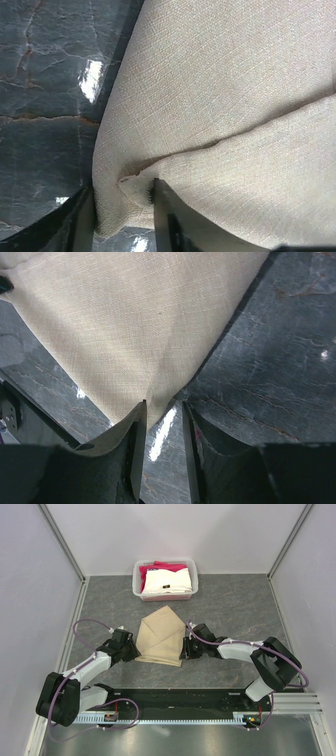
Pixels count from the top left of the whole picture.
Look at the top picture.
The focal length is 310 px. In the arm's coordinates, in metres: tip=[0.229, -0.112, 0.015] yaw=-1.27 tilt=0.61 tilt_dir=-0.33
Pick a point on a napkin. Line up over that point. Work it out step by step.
Napkin: pixel (247, 79)
Where the gripper would land: (123, 188)
Error right in the picture ~ 0.069 m
Error up in the picture ~ 0.048 m
Picture right, in the arm's axes = (cos(yaw), sin(yaw)) = (cos(-1.27), sin(-1.27)) = (0.296, -0.955)
Picture up, in the arm's axes = (-sin(yaw), cos(yaw)) = (0.955, 0.296)
Move = error right * picture right + error up * picture up = 0.069 * (0.296, -0.955) + 0.048 * (0.955, 0.296) = (0.066, -0.052) m
Target = tip + move = (0.229, -0.112) + (0.066, -0.052) = (0.295, -0.164) m
Distance to move = sqrt(0.066**2 + (-0.052)**2) = 0.084 m
Lined up already (within 0.02 m)? 0.084 >= 0.02, so no
